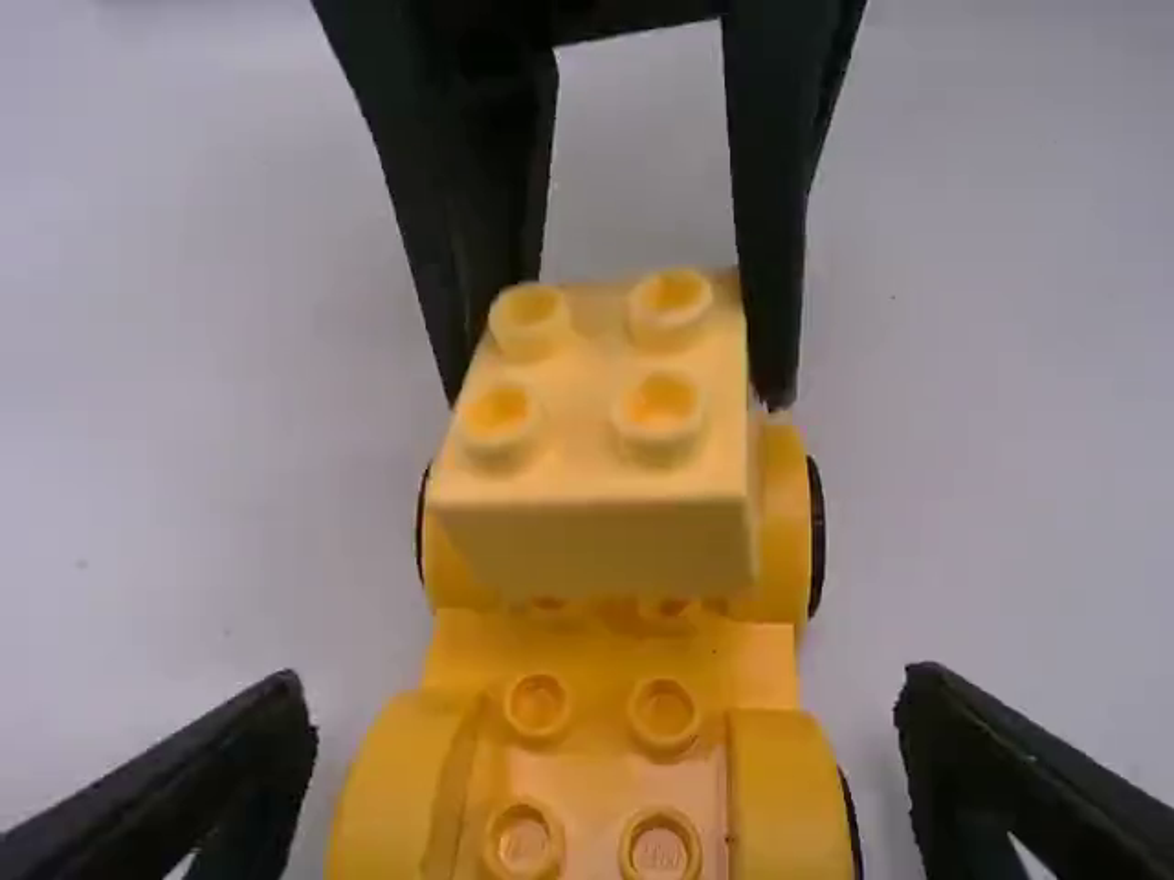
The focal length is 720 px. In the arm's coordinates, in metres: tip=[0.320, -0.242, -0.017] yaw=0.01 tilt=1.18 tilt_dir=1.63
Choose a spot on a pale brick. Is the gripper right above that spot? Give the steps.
Pale brick: pixel (597, 545)
Spot straight below the gripper: (606, 706)
Error right in the image: about 0.002 m
Error up in the image: about 0.010 m
Image right, in the arm's axes = (cos(yaw), sin(yaw)) = (cos(0.01), sin(0.01)) = (1.000, 0.010)
Image up, in the arm's axes = (-sin(yaw), cos(yaw)) = (-0.010, 1.000)
Move = error right * image right + error up * image up = 0.002 * (1.000, 0.010) + 0.010 * (-0.010, 1.000) = (0.002, 0.010) m
Goal = tip + move = (0.320, -0.242) + (0.002, 0.010) = (0.322, -0.232) m
Length of the move = sqrt(0.002^2 + 0.010^2) = 0.010 m
Lined up (within 0.02 m)? 0.010 < 0.02, so yes
